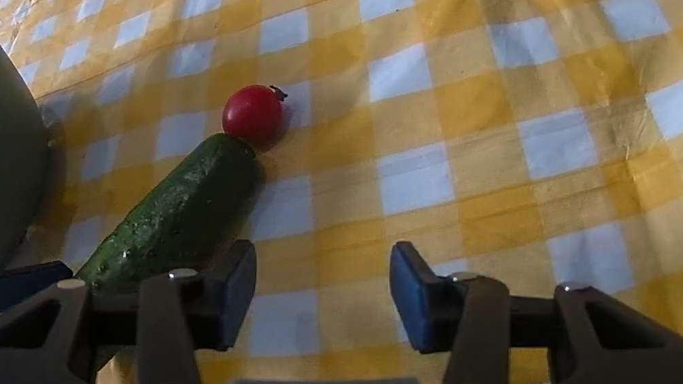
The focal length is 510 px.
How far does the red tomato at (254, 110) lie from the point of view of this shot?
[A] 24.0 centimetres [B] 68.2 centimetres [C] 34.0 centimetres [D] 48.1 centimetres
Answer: A
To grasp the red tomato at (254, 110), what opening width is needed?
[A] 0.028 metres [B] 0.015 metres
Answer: A
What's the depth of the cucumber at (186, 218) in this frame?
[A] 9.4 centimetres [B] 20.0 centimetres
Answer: B
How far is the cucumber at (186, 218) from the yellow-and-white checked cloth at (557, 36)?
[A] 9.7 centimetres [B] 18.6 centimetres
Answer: B
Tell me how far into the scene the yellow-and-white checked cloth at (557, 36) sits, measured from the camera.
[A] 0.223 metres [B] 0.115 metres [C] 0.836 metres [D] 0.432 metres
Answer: A
